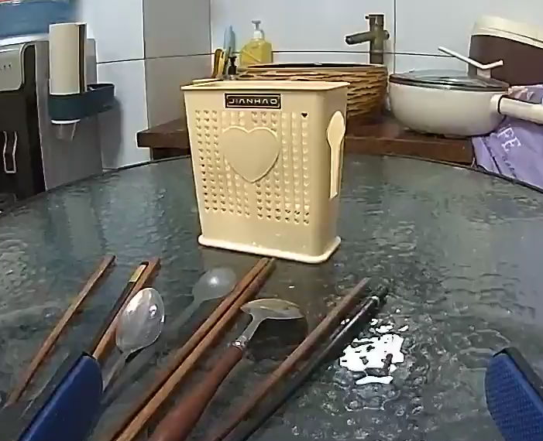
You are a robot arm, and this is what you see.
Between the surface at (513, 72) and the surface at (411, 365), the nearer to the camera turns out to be the surface at (411, 365).
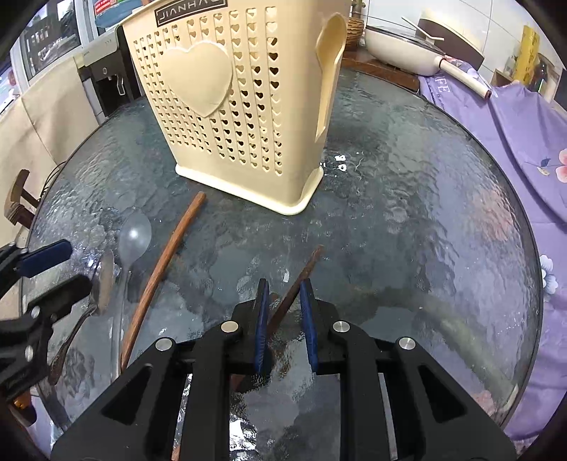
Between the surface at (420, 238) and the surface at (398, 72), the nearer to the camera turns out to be the surface at (420, 238).
